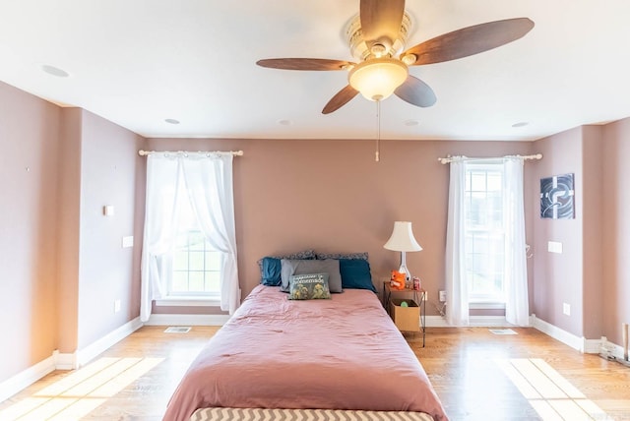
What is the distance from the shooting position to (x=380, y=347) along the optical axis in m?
1.75

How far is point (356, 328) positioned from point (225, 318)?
217 centimetres

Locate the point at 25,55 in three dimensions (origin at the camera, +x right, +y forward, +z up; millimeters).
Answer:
(-1808, 1777, 967)

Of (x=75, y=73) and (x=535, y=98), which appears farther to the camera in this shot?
(x=535, y=98)

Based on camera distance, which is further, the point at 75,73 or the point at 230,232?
the point at 230,232

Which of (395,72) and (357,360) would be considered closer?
(395,72)

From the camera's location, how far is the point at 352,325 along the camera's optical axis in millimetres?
2107

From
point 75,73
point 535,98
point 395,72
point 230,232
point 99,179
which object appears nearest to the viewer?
point 395,72

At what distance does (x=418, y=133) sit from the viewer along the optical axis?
336cm

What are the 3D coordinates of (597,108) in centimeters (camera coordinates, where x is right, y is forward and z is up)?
(253, 256, 92)

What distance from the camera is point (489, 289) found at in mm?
3674

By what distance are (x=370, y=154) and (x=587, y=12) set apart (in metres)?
2.32

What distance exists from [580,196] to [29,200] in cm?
518

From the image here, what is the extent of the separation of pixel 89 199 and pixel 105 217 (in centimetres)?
31

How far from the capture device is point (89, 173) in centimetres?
273

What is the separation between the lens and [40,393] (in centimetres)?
222

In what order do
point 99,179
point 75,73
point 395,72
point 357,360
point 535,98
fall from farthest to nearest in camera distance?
point 99,179, point 535,98, point 75,73, point 357,360, point 395,72

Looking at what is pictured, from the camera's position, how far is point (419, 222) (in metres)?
3.60

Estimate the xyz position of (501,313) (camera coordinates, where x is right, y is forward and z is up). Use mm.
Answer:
(2365, 3613, -1304)

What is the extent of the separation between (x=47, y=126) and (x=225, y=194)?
1698 millimetres

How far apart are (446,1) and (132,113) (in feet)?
9.27

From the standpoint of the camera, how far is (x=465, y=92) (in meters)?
2.28

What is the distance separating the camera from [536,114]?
8.95ft
